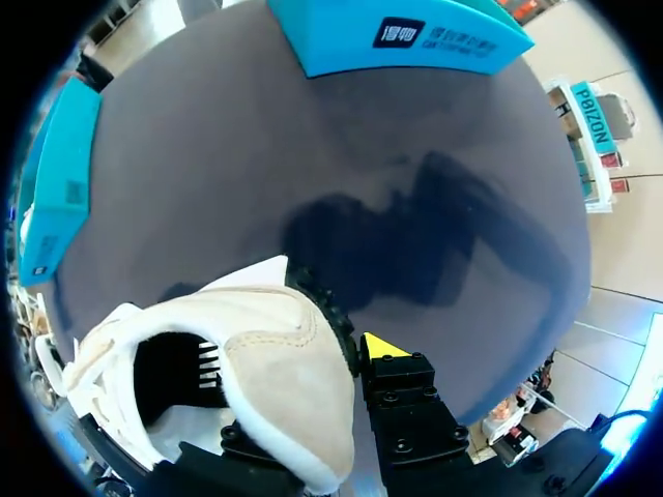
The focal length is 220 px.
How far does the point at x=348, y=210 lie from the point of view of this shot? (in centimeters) About 22.3 cm.
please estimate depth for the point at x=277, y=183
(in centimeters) Estimated at 20.9 cm.
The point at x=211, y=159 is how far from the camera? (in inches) It's 7.7 in away.
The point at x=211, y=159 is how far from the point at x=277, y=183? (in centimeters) About 8.8 cm apart.
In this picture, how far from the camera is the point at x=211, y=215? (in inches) The point at x=211, y=215 sits about 7.9 in away.
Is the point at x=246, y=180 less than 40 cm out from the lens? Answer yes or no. yes
